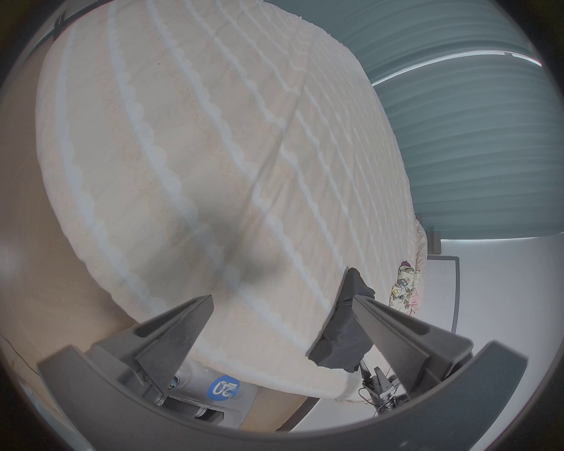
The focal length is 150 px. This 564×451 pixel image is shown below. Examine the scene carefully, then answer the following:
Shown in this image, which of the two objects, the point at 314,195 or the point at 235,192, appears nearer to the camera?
the point at 235,192

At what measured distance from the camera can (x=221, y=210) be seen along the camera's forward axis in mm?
143

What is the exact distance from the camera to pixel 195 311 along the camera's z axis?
7.2cm

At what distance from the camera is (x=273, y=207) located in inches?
7.14

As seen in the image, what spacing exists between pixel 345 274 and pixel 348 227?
0.10 metres

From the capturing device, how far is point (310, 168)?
22.5cm

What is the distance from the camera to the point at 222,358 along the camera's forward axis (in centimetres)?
13.1

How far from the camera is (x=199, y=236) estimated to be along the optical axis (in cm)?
12.9

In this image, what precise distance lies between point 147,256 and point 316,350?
26.9 cm

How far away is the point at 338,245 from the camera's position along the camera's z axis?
26.6cm

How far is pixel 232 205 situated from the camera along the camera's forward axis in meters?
0.15

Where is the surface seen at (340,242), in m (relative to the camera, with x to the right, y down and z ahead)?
(0.109, 0.032, 0.271)

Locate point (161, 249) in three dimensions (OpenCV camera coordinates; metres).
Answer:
(-0.102, 0.020, 0.108)

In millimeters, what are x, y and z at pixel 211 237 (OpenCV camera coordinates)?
(-66, 11, 136)

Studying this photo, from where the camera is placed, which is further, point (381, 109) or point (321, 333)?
point (381, 109)

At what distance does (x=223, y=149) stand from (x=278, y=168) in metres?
0.07

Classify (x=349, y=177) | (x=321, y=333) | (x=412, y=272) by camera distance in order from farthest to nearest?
(x=412, y=272) > (x=349, y=177) > (x=321, y=333)

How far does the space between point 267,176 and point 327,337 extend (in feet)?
0.89

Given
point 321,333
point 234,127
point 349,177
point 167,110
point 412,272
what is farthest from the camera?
point 412,272

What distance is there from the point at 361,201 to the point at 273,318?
311mm

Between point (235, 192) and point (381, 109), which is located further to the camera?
point (381, 109)

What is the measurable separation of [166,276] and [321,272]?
20.8cm

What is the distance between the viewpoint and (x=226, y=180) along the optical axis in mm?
147
